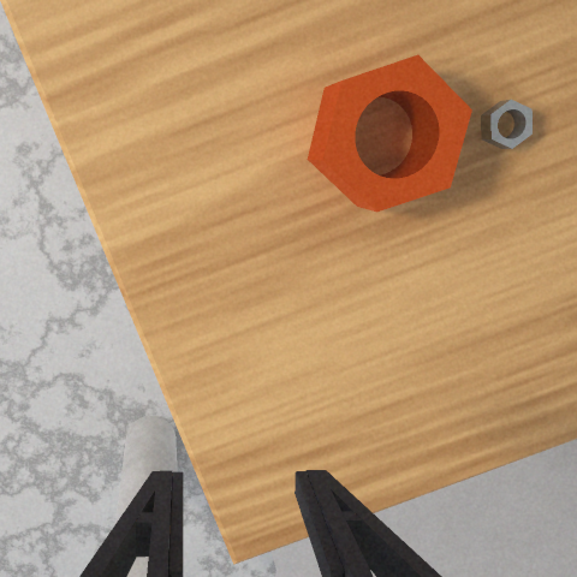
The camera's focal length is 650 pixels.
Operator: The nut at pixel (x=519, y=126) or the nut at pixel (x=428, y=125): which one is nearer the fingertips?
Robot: That would be the nut at pixel (x=428, y=125).
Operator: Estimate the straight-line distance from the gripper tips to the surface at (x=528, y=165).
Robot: That's about 15.1 centimeters.
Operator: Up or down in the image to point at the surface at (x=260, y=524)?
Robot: Go down to aim at the surface at (x=260, y=524).
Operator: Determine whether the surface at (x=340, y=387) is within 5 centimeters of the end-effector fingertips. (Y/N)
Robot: N.
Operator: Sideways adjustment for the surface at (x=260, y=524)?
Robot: Looks like 1.6 centimeters right.
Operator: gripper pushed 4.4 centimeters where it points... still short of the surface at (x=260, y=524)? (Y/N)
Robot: Y.
